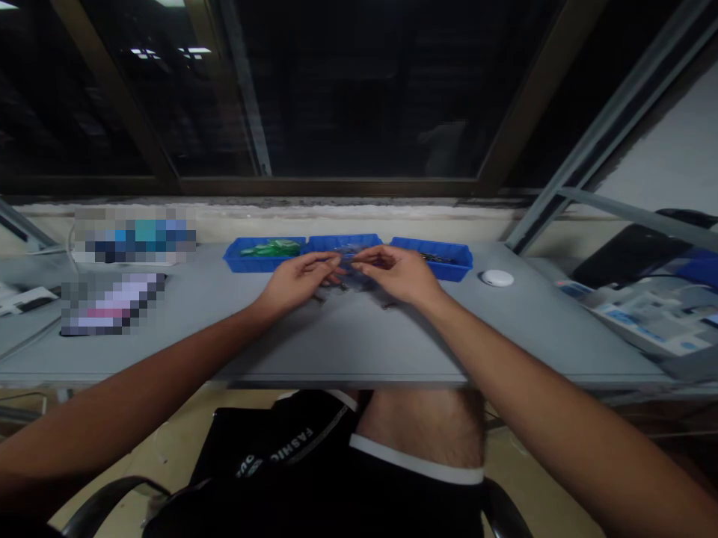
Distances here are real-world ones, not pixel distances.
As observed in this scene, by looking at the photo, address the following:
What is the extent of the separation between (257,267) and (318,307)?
0.167 metres

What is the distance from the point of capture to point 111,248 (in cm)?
40.8

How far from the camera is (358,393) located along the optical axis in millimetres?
452

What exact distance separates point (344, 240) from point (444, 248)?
0.207m

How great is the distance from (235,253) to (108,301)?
0.231 metres

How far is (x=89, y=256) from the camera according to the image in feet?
1.265

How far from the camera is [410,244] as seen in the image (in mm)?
502

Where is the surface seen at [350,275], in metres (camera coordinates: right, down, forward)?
(-0.017, 0.017, 0.449)

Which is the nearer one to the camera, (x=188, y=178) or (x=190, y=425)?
(x=188, y=178)

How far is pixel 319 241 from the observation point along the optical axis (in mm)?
500

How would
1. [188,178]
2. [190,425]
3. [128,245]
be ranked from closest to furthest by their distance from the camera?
1. [128,245]
2. [188,178]
3. [190,425]

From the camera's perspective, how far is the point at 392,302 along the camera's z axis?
394mm

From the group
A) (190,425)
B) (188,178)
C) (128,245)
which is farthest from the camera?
(190,425)

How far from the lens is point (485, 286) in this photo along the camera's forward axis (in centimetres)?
44.5

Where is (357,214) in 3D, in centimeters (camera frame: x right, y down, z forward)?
(-0.4, -17.3, 56.3)

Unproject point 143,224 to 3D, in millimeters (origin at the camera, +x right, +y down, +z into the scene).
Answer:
(-446, -121, 445)

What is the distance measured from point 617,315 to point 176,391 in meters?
0.689

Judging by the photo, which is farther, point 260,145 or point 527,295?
point 260,145

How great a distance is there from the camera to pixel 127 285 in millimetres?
379

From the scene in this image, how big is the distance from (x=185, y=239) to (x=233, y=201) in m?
0.160

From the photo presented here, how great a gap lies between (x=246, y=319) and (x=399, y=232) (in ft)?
1.484

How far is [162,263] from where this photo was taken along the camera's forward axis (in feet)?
1.497
